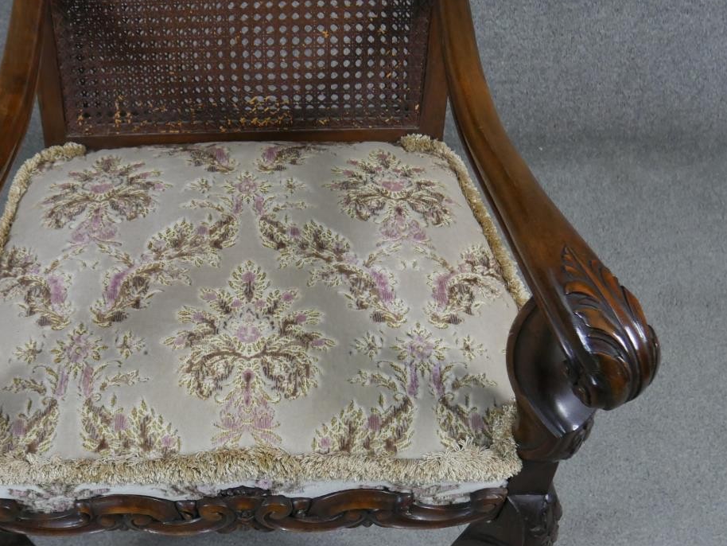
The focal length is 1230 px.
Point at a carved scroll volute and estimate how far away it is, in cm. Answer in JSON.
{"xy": [606, 334], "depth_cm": 101.6}
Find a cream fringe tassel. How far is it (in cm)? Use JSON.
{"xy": [248, 462], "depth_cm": 118.8}
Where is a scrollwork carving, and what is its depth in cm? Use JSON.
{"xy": [241, 513], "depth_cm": 126.4}
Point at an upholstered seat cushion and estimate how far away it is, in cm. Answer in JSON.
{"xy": [240, 322], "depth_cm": 127.1}
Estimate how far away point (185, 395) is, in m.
1.214
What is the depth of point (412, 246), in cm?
134.2
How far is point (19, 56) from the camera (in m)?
1.387
